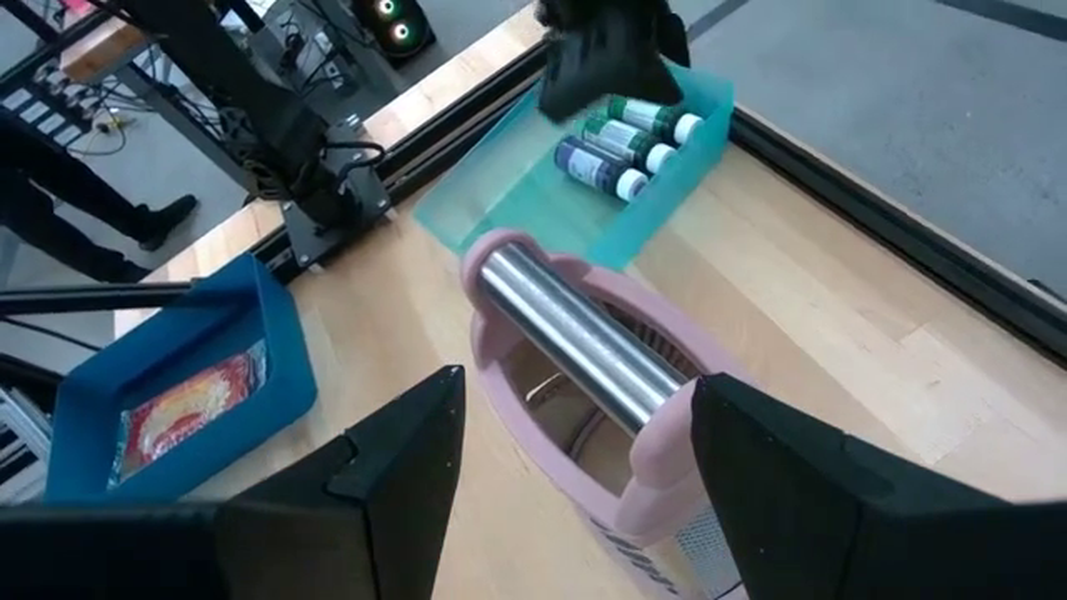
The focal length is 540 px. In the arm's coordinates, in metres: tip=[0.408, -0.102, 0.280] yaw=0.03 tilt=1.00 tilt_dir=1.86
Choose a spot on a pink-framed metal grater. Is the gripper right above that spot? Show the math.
Pink-framed metal grater: at (591, 352)
Going straight down, the gripper lands at: (647, 472)
Offset right in the image ≈ -0.012 m
Offset up in the image ≈ 0.037 m
Image right, in the arm's axes = (cos(yaw), sin(yaw)) = (cos(0.03), sin(0.03)) = (1.000, 0.030)
Image up, in the arm's axes = (-sin(yaw), cos(yaw)) = (-0.030, 1.000)
Move = offset right * image right + offset up * image up = -0.012 * (1.000, 0.030) + 0.037 * (-0.030, 1.000) = (-0.013, 0.037) m
Goal = tip + move = (0.408, -0.102) + (-0.013, 0.037) = (0.395, -0.065) m
Distance to move = sqrt((-0.013)^2 + 0.037^2) = 0.039 m
Lined up (within 0.02 m)? 0.039 >= 0.02, so no
